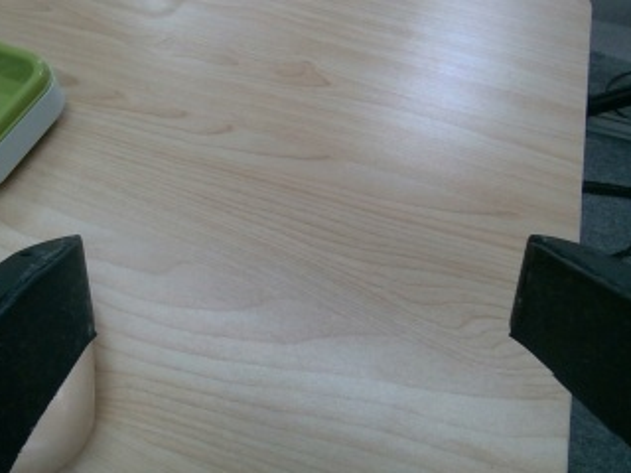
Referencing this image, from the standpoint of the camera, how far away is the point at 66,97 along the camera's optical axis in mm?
273

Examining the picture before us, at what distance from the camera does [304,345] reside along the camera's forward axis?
0.680 feet

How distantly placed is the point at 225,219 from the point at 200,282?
0.04 metres

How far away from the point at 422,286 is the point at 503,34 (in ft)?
0.74

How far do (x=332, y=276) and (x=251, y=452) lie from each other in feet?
0.30

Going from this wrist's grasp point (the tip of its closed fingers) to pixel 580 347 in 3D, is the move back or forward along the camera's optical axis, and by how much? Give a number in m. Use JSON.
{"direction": "back", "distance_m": 0.033}

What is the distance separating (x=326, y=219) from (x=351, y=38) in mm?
161

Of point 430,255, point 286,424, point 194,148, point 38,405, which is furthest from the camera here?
point 194,148

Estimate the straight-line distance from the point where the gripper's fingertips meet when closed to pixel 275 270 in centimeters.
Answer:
11.5

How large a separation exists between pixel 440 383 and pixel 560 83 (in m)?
0.24

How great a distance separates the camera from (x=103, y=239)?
8.87 inches

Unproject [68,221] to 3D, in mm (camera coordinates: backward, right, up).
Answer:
(-229, -139, 8)

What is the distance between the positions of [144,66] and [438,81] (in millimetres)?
206

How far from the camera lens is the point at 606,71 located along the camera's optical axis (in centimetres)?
138.0

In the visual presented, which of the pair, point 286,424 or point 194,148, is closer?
point 286,424

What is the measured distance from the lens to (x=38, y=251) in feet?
0.25

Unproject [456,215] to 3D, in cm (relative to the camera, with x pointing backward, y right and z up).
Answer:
(-25.2, 8.0, 1.2)

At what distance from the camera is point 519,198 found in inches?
10.32

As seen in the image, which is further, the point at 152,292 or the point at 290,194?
the point at 290,194

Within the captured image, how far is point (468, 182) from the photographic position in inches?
10.41

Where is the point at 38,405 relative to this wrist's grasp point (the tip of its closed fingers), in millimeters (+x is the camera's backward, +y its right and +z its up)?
(46, -45, -22)

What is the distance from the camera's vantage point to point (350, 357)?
0.678ft

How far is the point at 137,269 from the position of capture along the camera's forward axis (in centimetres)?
21.9

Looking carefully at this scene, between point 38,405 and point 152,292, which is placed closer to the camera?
point 38,405

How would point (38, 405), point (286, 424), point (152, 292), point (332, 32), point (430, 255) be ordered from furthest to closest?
point (332, 32) > point (430, 255) > point (152, 292) > point (286, 424) > point (38, 405)

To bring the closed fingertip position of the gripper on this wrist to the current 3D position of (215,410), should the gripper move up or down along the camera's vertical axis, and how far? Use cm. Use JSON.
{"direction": "down", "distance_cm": 7.2}

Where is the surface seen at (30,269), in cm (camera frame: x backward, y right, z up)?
(-7.0, -4.9, -0.6)
